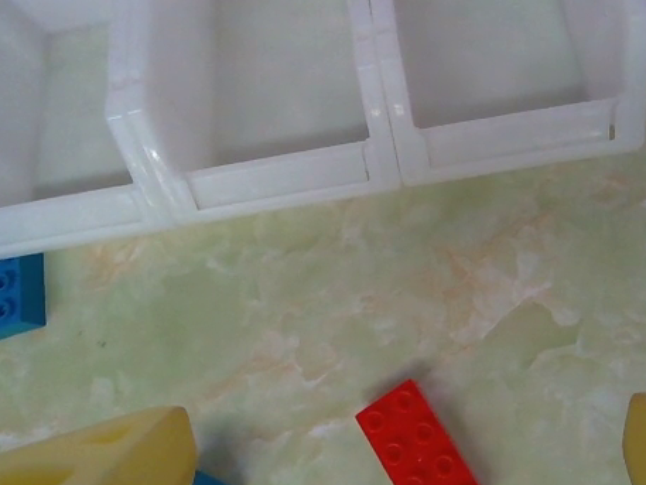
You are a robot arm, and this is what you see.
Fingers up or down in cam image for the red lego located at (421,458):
down
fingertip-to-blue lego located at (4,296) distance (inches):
11.9
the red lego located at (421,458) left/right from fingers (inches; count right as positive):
0.4
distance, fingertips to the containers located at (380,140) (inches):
7.3
